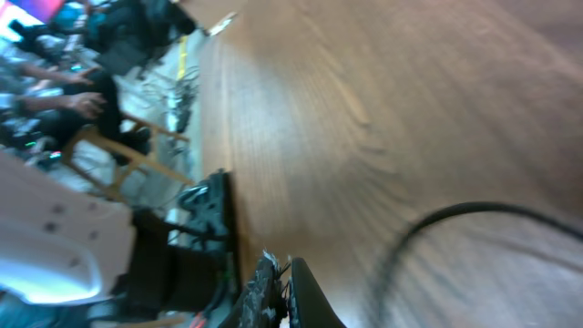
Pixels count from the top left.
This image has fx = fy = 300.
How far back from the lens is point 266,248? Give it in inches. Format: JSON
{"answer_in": 13.2}

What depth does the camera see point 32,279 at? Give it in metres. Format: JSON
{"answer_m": 0.169}

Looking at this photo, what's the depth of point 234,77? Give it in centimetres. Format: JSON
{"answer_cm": 54.9}

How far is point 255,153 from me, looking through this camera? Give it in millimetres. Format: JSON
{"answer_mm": 420}

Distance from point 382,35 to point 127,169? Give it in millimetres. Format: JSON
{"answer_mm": 1685}

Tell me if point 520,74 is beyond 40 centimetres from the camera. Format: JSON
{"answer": false}

